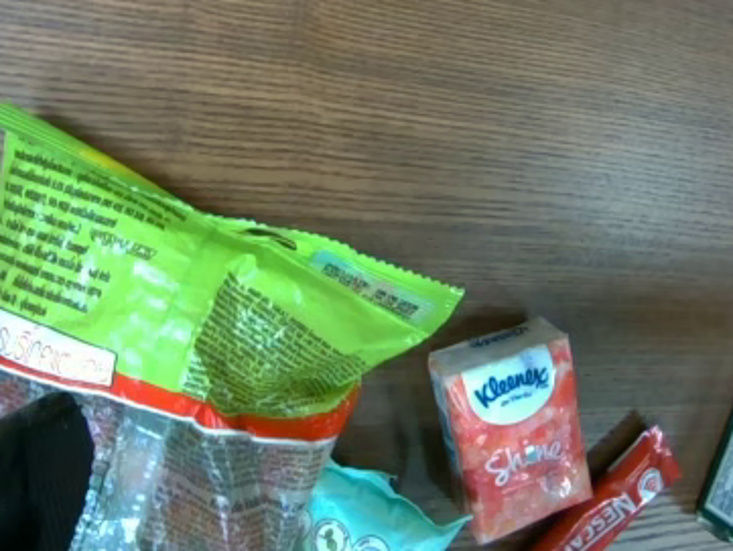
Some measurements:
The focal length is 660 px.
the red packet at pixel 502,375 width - 5 cm
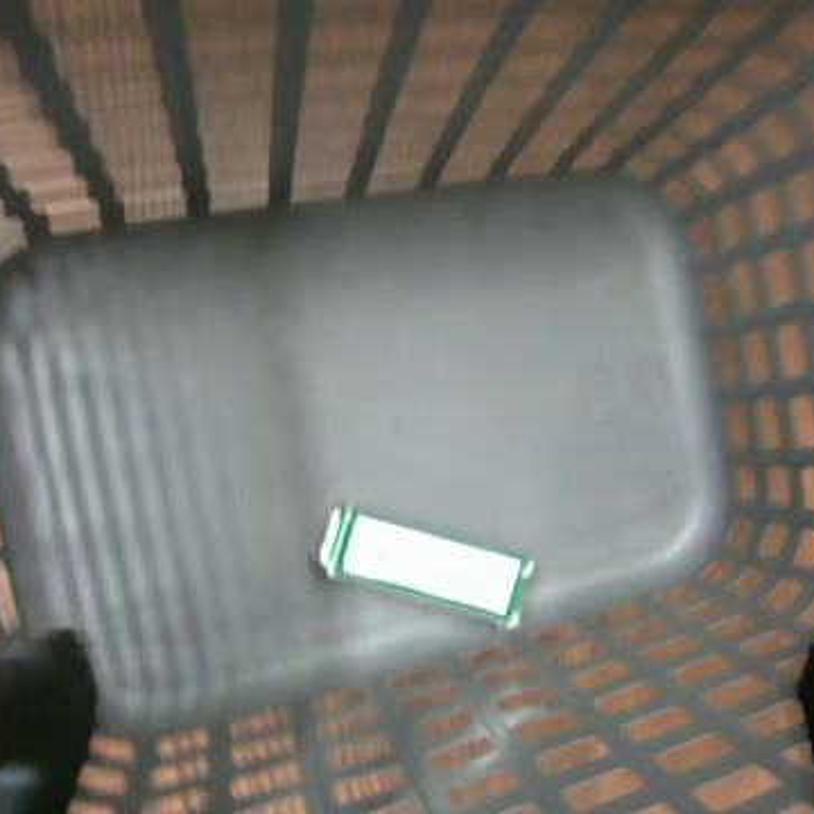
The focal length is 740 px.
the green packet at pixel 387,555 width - 3 cm
